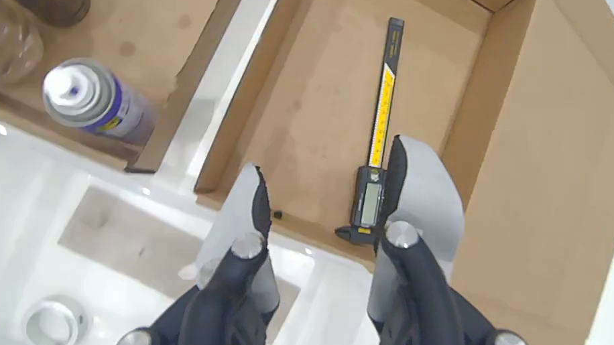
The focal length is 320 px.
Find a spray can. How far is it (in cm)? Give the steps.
Pixel: (82, 94)
Opposite edges: (90, 132), (108, 69)
Apparent span = √((108 - 90)² + (132 - 69)²) = 66 px
Real span ≈ 4.2 cm
Depth = focal length × real span / apparent span = 320 × 4.2 / 66 = 20.4 cm
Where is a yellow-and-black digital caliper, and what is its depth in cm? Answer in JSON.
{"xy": [368, 199], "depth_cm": 31.2}
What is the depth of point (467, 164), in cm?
29.7
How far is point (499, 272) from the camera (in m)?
0.30
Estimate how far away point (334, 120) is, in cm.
32.3
